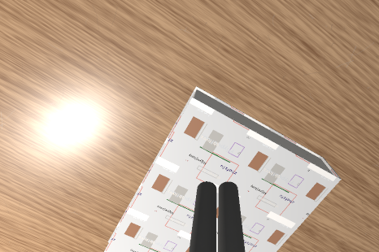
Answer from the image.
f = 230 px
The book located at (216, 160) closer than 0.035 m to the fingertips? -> No
